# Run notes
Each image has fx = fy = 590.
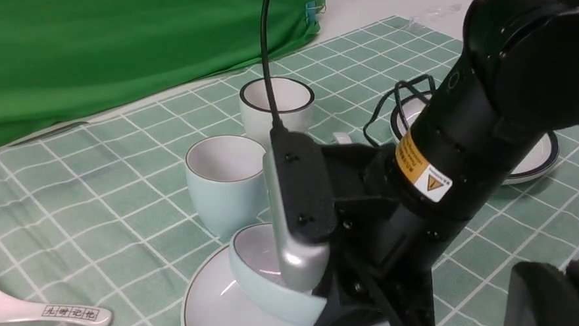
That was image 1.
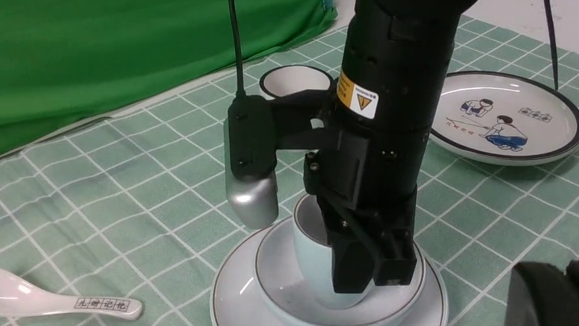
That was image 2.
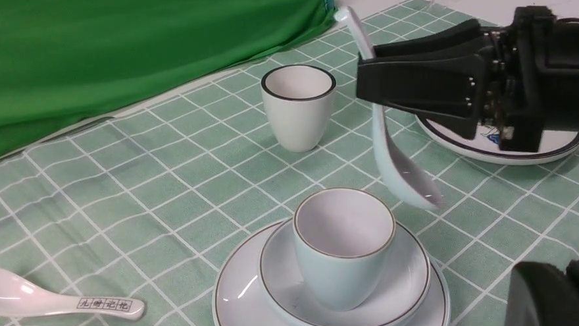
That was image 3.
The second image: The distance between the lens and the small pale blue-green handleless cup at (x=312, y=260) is 16.4 inches.
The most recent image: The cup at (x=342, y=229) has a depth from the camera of 17.8 inches.
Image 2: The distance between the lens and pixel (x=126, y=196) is 23.0 inches.
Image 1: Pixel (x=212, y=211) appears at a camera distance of 20.5 inches.
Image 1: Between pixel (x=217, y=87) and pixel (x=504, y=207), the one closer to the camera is pixel (x=504, y=207).
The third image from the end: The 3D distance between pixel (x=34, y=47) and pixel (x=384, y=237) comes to 18.4 inches.
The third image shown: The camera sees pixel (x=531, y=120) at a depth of 11.7 inches.
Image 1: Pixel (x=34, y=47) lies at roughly 24.9 inches from the camera.
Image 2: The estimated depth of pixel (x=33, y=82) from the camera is 25.1 inches.
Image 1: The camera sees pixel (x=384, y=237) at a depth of 12.8 inches.
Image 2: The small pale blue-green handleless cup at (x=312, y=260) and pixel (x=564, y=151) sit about 13.3 inches from each other.
